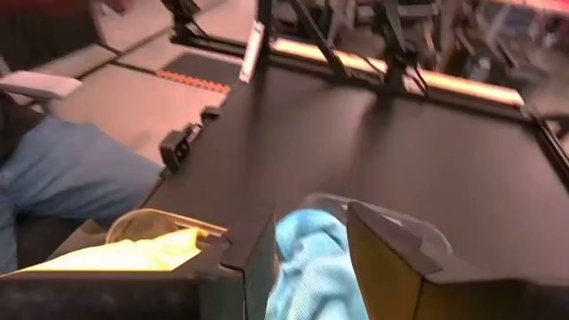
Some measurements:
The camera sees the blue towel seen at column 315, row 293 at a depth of 9.9 inches.
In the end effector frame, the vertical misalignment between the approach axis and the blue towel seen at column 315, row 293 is 5.6 inches down.
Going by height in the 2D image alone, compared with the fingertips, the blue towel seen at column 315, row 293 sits lower.
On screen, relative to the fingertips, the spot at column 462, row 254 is lower.
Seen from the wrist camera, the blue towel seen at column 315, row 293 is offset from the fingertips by 0.6 inches to the right.
